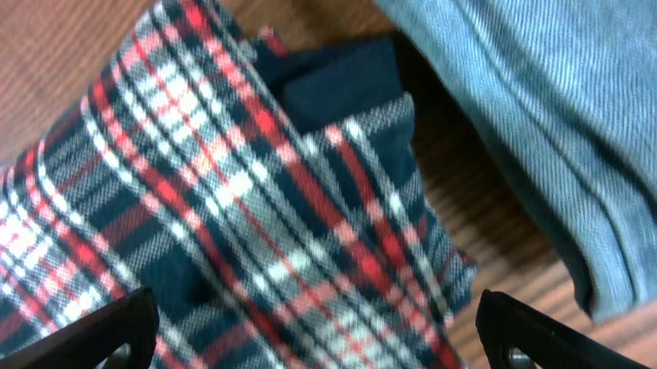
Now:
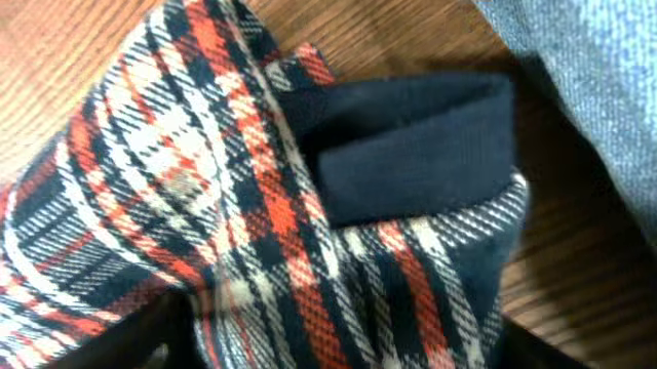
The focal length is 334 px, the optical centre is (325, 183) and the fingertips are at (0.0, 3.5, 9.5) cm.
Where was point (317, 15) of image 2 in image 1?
[268, 13]
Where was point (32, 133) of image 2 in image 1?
[26, 118]
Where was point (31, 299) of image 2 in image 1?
[54, 218]
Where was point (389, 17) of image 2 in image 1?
[318, 15]
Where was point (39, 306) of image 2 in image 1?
[59, 225]
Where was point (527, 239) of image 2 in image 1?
[415, 143]
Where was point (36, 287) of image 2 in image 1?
[57, 206]
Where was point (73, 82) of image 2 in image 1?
[62, 70]
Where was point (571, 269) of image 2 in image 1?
[441, 164]
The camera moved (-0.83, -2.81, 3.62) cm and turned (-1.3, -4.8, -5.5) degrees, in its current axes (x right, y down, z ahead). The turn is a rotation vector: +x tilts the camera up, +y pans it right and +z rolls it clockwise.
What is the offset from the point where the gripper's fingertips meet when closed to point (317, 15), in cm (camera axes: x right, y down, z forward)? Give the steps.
Match in image 1: (268, 13)
Lens distortion: too large to triangulate
Depth by eye: about 9.4 cm
Right of the camera = (x - centre x) * depth / focal length = (317 - 325) * 9.4 / 334 = -0.2 cm
Down from the camera = (y - centre y) * depth / focal length = (15 - 183) * 9.4 / 334 = -4.7 cm
From the fingertips = (right, down, depth) - fingertips = (-0.2, -4.7, 9.4) - (0.0, 3.5, 9.5) = (-0.2, -8.2, -0.1) cm
Between the fingers? no
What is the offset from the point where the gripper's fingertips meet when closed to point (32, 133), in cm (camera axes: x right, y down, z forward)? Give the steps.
Match in image 1: (26, 118)
Lens distortion: small
With the camera's turn undone = (26, 118) rotated by (1.3, 4.8, 5.5) degrees = (79, 89)
Disparity in x = 79 - 32 = 47 px
Pixels from centre = 79 - 325 = -246 px
Depth = (focal length * move right - pixels from centre * move ahead) / disparity = (334 * (-0.83) - (-246) * 3.62) / 47 = (-277.22 - (-890.52)) / 47 = 613.3 / 47 = 13.0 cm
Right of the camera: about -11.6 cm
Down from the camera: about -2.0 cm
From the fingertips = (right, down, depth) - fingertips = (-11.6, -2.0, 13.0) - (0.0, 3.5, 9.5) = (-11.6, -5.5, 3.5) cm
Between the fingers? no
